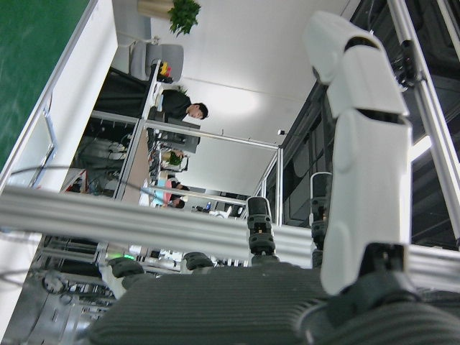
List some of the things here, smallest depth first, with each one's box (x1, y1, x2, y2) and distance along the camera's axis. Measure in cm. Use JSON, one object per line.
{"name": "aluminum profile frame", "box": [0, 186, 460, 292], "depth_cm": 48.1}
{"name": "aluminum profile frame", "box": [388, 0, 460, 241], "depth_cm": 69.3}

